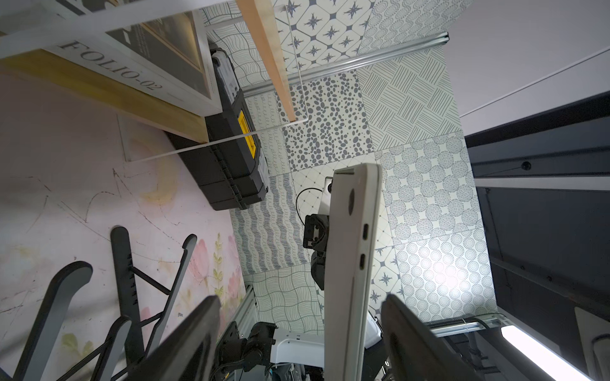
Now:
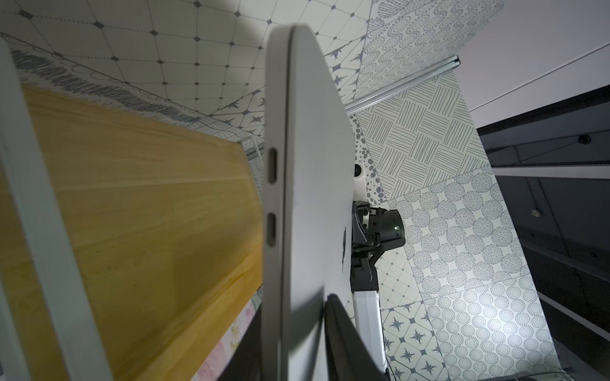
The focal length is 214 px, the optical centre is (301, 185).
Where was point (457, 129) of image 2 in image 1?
[439, 96]
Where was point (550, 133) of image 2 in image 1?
[502, 155]
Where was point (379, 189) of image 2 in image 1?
[369, 140]
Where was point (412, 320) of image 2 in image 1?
[382, 263]
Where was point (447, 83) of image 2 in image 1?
[436, 57]
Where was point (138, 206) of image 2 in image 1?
out of view
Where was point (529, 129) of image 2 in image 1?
[487, 151]
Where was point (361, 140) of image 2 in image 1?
[358, 94]
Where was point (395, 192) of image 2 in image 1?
[382, 144]
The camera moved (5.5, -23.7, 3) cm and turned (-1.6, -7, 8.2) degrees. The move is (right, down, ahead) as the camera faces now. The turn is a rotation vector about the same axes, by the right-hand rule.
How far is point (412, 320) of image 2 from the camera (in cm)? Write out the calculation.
In image 1: (382, 263)
Lens distortion: small, but non-square pixels can throw off triangulation
Depth ≈ 74.7 cm
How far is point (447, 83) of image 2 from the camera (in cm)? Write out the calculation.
In image 1: (436, 57)
Lens distortion: small, but non-square pixels can throw off triangulation
Depth ≈ 69.5 cm
